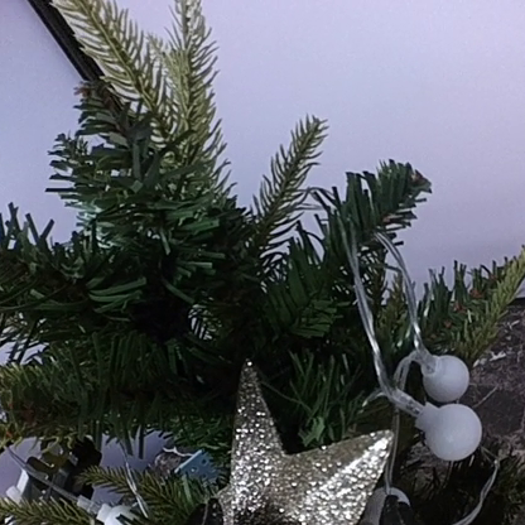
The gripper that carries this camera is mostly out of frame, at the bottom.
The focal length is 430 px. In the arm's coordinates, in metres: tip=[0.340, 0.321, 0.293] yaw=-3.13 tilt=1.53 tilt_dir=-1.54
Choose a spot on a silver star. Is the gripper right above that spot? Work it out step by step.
Silver star: pixel (293, 499)
Spot straight below the gripper: (301, 522)
Offset right in the picture: about 0.006 m
Offset up in the picture: about -0.002 m
Picture right, in the arm's axes = (cos(yaw), sin(yaw)) = (cos(-3.13), sin(-3.13)) = (-1.000, -0.012)
Picture up, in the arm's axes = (-sin(yaw), cos(yaw)) = (0.012, -1.000)
Move = offset right * picture right + offset up * picture up = 0.006 * (-1.000, -0.012) + (-0.002) * (0.012, -1.000) = (-0.006, 0.002) m
Goal = tip + move = (0.340, 0.321) + (-0.006, 0.002) = (0.334, 0.323) m
Distance to move = sqrt((-0.006)^2 + 0.002^2) = 0.006 m
Lined up (within 0.02 m)? 0.006 < 0.02, so yes
